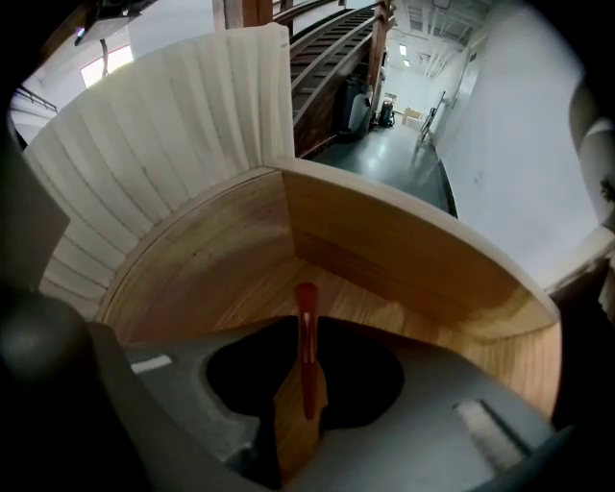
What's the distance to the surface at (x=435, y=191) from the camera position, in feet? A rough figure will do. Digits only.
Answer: 4
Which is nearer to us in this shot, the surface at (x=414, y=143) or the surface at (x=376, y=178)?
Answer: surface at (x=376, y=178)
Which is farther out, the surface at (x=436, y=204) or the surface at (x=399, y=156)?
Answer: surface at (x=399, y=156)
